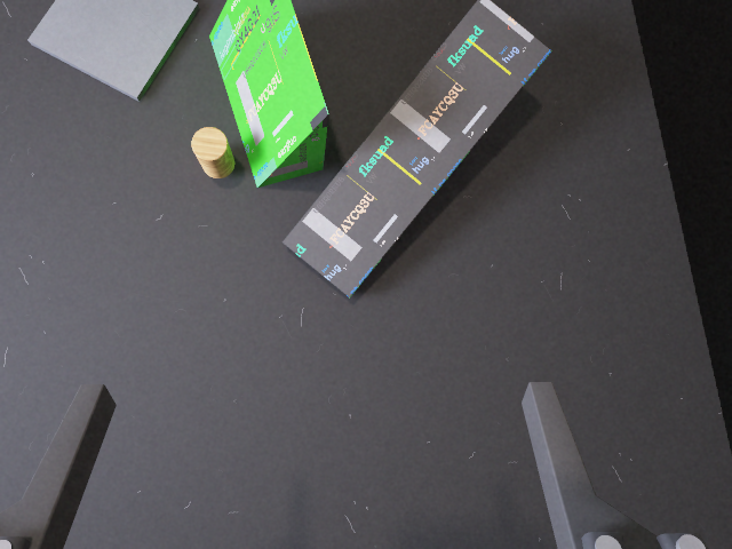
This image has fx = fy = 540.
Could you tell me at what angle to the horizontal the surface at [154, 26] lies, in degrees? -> 0°
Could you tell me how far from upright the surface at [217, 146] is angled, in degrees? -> 89°
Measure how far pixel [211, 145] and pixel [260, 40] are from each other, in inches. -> 2.6 in
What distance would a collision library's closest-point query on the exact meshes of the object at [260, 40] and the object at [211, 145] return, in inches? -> 0.3 in
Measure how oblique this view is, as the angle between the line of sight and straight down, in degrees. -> 10°
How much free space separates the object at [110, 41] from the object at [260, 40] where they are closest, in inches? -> 0.6 in
